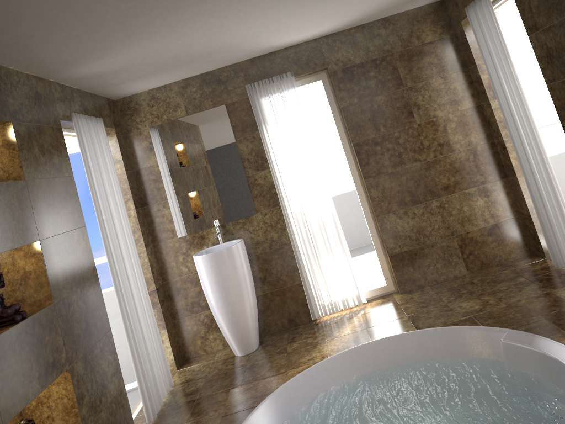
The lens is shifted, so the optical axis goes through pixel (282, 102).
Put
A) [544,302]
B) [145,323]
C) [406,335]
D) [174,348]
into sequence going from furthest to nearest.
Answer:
[174,348]
[145,323]
[544,302]
[406,335]

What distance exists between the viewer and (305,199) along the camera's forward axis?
4.45 metres

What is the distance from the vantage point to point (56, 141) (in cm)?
326

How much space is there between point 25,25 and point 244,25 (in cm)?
152

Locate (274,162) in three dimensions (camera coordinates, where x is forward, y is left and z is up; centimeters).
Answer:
(450, 8, -56)

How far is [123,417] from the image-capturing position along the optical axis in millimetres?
3043

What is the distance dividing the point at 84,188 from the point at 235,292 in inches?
64.4

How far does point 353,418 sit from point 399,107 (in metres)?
2.69

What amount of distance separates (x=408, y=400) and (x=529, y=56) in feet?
9.74

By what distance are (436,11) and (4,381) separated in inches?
167

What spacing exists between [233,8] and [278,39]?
1150 millimetres

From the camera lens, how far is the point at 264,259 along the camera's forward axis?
14.5ft

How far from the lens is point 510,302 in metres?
3.47

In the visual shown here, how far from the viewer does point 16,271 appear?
271 cm

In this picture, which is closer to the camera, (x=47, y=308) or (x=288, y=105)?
(x=47, y=308)

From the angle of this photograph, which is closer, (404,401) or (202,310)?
(404,401)

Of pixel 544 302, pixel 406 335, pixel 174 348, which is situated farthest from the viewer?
pixel 174 348

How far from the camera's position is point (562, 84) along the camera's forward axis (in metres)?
3.11

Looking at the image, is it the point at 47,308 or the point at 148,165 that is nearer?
the point at 47,308

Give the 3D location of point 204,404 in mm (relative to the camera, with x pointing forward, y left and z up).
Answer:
(3336, 542, -2113)

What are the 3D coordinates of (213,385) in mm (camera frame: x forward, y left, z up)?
(3614, 525, -2142)

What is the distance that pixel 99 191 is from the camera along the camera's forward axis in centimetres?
358

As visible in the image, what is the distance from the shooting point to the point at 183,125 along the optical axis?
4573 millimetres
